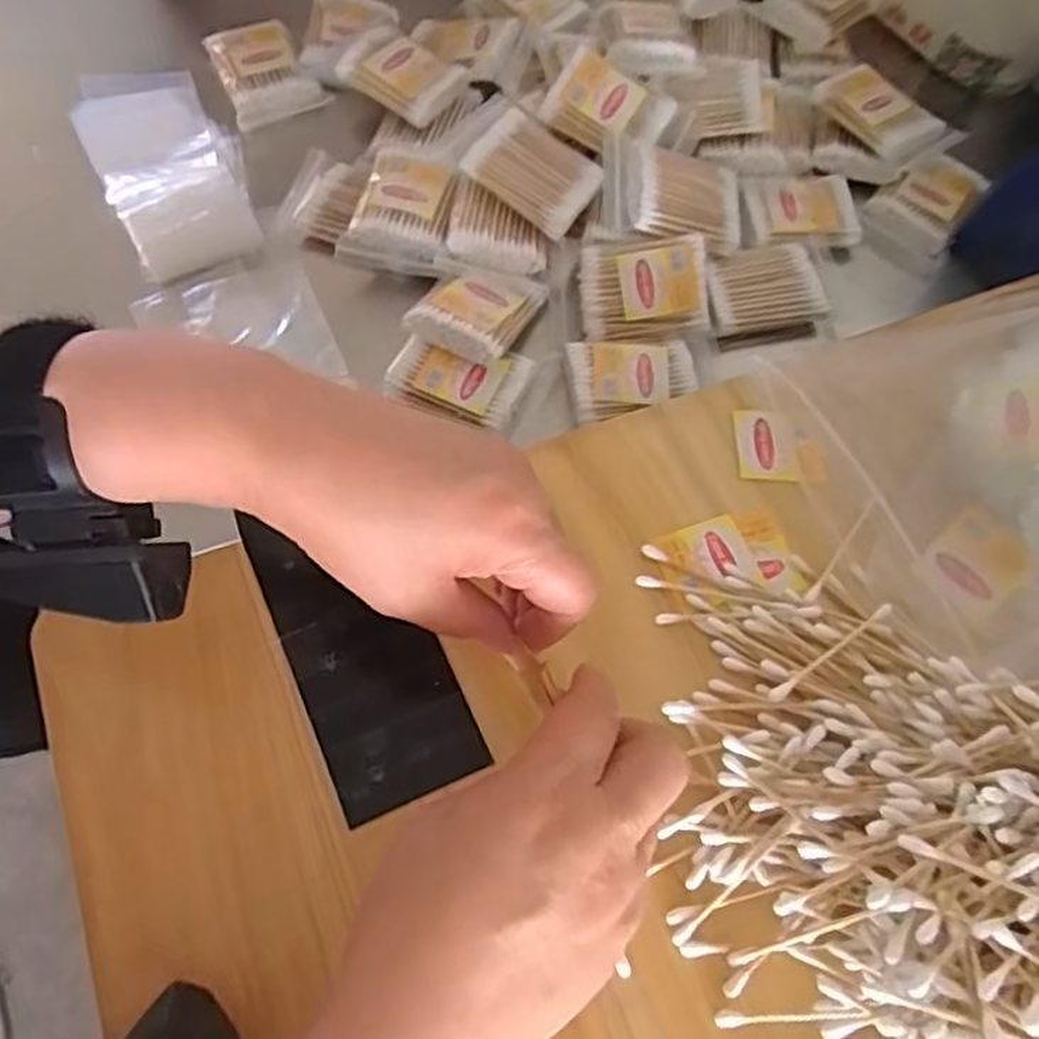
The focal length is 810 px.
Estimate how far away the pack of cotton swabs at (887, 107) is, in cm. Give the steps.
Opposite edges: (830, 77), (925, 148)
True size ≈ 8.0 cm
Size in the image = √((925 − 830)² + (148 − 77)²) = 119 px
Depth = focal length × true size / size in the image = 810 × 8.0 / 119 = 54.5 cm
